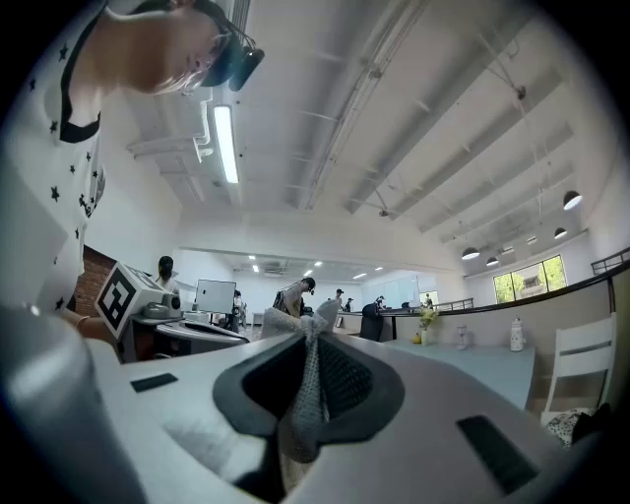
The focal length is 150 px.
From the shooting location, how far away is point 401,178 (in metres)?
2.807

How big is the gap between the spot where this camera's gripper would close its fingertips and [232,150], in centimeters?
211.2

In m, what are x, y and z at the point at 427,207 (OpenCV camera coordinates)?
(3.220, -1.411, 3.567)

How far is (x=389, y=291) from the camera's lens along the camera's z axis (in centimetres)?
486.3

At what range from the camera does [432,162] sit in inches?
91.55

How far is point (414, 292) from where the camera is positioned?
475.3cm

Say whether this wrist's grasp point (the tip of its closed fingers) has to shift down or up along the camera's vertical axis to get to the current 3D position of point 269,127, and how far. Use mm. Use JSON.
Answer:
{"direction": "up", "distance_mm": 1930}

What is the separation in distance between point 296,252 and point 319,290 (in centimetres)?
228.7

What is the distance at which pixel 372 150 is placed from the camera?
220.0 centimetres

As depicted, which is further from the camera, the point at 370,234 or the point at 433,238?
the point at 433,238

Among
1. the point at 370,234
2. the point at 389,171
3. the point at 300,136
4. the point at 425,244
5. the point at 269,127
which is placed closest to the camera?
the point at 269,127

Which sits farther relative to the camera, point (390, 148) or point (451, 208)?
point (451, 208)

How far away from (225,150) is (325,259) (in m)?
2.618

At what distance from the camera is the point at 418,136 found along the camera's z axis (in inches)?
66.86

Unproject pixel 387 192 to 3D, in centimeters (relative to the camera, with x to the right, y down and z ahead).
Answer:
(172.4, -154.0, 321.8)

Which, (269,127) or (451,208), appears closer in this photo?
(269,127)

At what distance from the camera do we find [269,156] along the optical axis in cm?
217.6

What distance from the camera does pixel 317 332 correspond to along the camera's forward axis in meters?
0.096

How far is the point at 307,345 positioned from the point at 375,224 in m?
4.300

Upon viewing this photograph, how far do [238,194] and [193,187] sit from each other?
3.288ft

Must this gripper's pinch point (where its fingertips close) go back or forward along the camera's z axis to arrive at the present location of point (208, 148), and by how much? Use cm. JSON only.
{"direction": "forward", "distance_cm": 126.6}

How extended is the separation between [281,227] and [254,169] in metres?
1.291

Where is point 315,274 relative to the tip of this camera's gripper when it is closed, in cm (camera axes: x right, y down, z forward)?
(-0.9, 54.5, 473.7)

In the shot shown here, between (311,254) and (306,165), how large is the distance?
1762 millimetres

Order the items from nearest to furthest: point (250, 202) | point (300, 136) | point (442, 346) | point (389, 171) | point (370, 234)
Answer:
point (442, 346) → point (300, 136) → point (389, 171) → point (250, 202) → point (370, 234)

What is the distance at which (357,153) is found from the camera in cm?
226.8

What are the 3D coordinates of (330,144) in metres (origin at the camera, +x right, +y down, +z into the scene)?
(0.208, -1.631, 1.853)
